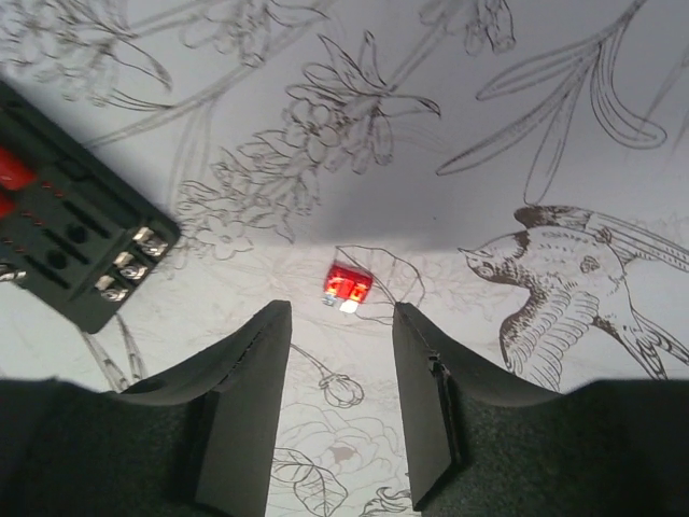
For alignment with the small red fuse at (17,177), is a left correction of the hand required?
Yep
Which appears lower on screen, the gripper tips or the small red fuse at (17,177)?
The gripper tips
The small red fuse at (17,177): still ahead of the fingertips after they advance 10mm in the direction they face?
Yep
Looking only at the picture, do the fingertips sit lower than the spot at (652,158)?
Yep
